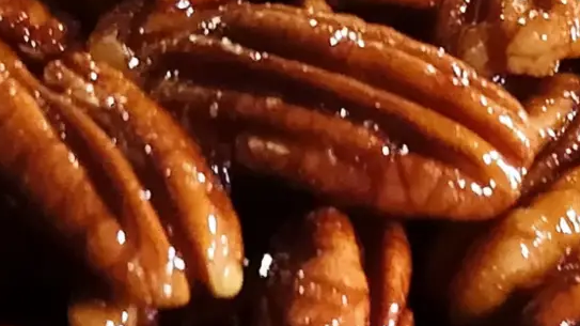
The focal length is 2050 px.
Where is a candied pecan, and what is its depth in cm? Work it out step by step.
Location: (345, 112)
Endpoints: (143, 48), (524, 167)
Span in pixels = √((524 - 143)² + (167 - 48)²) = 399 px
True span ≈ 3.1 cm
Distance from the camera = focal length · true span / span in pixels = 2050 · 3.1 / 399 = 15.9 cm
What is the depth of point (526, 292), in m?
0.154
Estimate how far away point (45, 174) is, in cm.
15.3
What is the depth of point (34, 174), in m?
0.153
